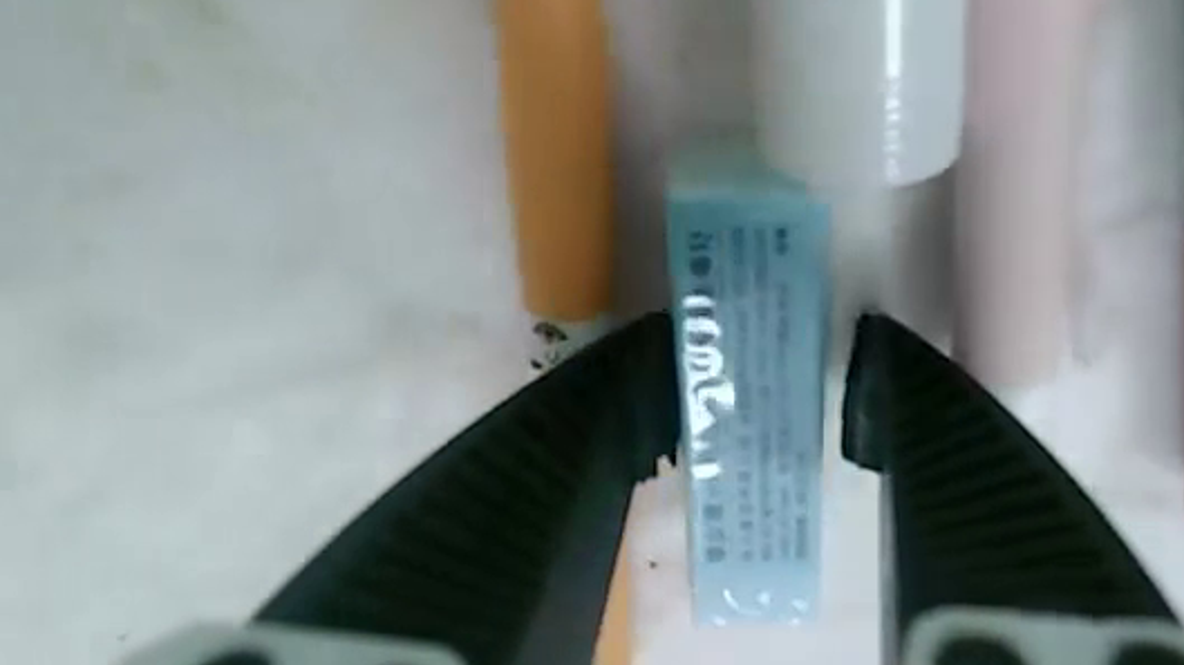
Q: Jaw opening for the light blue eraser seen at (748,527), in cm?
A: 2.0 cm
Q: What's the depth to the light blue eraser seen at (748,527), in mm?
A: 150 mm
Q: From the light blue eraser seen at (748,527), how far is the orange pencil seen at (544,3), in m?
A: 0.081 m
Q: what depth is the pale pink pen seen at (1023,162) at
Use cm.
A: 13.3 cm
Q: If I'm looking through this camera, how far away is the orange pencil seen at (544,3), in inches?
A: 4.9 in
